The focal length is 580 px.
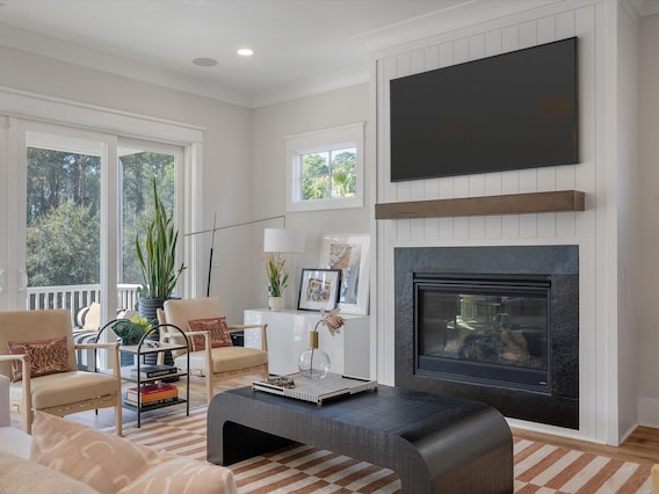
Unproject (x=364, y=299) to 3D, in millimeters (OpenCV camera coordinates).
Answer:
(318, 475, 5257)

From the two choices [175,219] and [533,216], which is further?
[175,219]

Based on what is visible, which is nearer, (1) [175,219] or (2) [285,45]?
(2) [285,45]

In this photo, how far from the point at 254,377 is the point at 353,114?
2617 mm

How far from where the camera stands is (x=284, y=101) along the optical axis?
6097 mm

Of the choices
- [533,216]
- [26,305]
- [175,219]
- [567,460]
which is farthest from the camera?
[175,219]

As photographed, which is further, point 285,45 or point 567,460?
point 285,45

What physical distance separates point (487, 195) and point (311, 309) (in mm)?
2230

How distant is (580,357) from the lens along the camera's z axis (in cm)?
365

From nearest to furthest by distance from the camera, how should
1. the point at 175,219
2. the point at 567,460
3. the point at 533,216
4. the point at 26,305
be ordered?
the point at 567,460, the point at 533,216, the point at 26,305, the point at 175,219

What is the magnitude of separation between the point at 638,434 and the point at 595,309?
888 millimetres

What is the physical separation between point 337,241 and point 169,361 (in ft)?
6.19

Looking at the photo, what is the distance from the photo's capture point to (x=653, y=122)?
12.9 feet

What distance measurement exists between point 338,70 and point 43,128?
8.64 ft

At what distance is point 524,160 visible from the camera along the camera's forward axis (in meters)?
3.85

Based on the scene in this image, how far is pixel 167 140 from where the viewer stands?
5610mm

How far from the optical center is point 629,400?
3769 millimetres

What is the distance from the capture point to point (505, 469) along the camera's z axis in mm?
2755

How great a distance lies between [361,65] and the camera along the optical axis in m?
5.36

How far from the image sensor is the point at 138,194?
5.48m

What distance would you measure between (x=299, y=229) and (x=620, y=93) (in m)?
3.17

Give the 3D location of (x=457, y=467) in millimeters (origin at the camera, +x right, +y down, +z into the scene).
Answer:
(536, 925, 2447)

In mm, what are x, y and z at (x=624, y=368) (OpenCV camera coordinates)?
(1846, 758, 3667)
